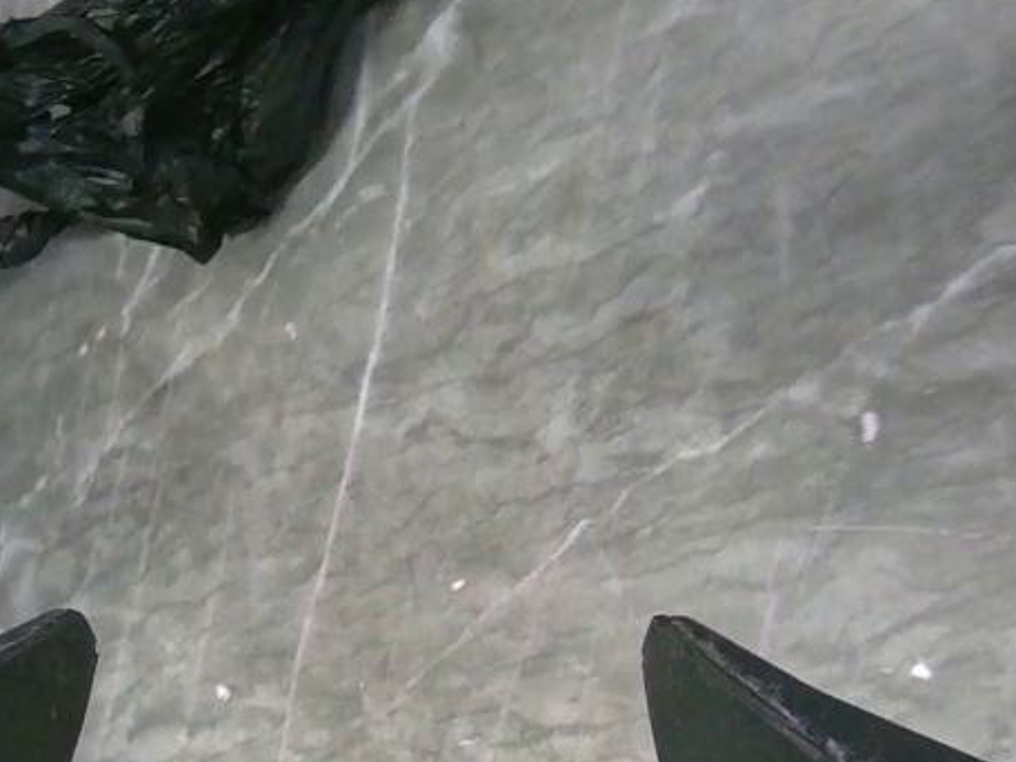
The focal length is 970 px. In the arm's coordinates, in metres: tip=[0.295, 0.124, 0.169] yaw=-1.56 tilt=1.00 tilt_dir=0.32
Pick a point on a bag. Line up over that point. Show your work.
Bag: at (141, 107)
Spot straight below the gripper: (614, 601)
Error right in the picture ≈ -0.147 m
Error up in the picture ≈ 0.166 m
Picture right, in the arm's axes = (cos(yaw), sin(yaw)) = (cos(-1.56), sin(-1.56)) = (0.011, -1.000)
Picture up, in the arm's axes = (-sin(yaw), cos(yaw)) = (1.000, 0.011)
Move = error right × picture right + error up × picture up = -0.147 × (0.011, -1.000) + 0.166 × (1.000, 0.011) = (0.164, 0.149) m
Goal = tip + move = (0.295, 0.124) + (0.164, 0.149) = (0.459, 0.273) m
Distance to move = √(0.164² + 0.149²) = 0.222 m
Already lined up (within 0.02 m)? 0.222 ≥ 0.02, so no
